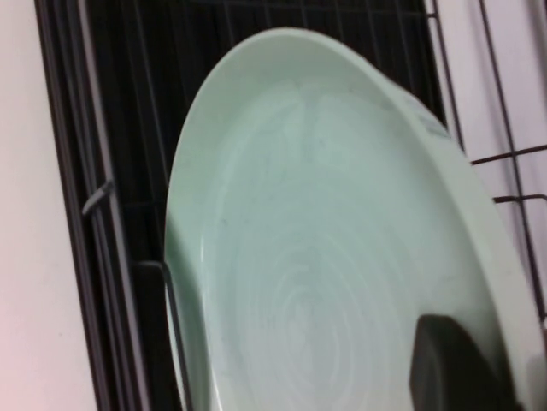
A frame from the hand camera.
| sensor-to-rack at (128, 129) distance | 11.9 inches |
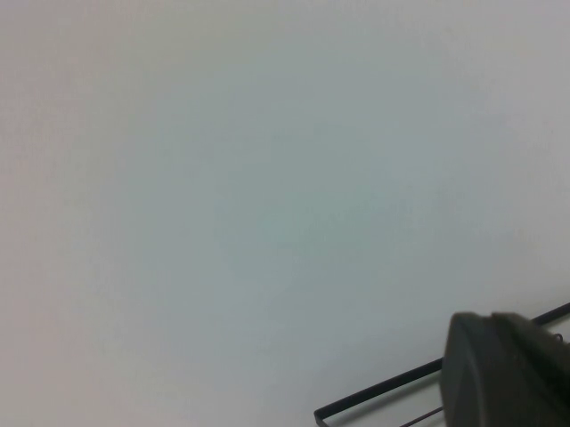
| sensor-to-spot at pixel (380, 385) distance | 23.9 inches |
